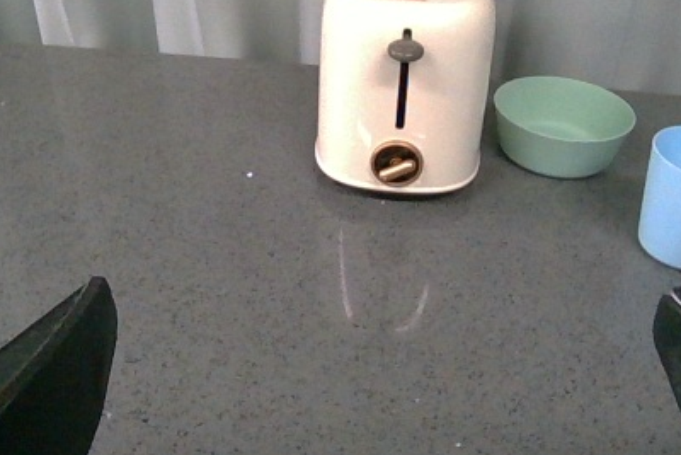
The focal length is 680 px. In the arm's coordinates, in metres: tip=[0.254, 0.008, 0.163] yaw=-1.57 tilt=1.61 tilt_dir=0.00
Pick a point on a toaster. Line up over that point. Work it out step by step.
Toaster: pixel (406, 46)
Spot straight below the gripper: below the picture
Offset right in the picture ≈ 0.052 m
Offset up in the picture ≈ 0.355 m
Picture right, in the arm's axes = (cos(yaw), sin(yaw)) = (cos(-1.57), sin(-1.57)) = (0.001, -1.000)
Picture up, in the arm's axes = (-sin(yaw), cos(yaw)) = (1.000, 0.001)
Move = offset right · picture right + offset up · picture up = 0.052 · (0.001, -1.000) + 0.355 · (1.000, 0.001) = (0.355, -0.052) m
Target = tip + move = (0.254, 0.008) + (0.355, -0.052) = (0.609, -0.044) m
Distance to move = √(0.355² + (-0.052)²) = 0.359 m
Lined up before the move (within 0.02 m)? 0.359 ≥ 0.02, so no
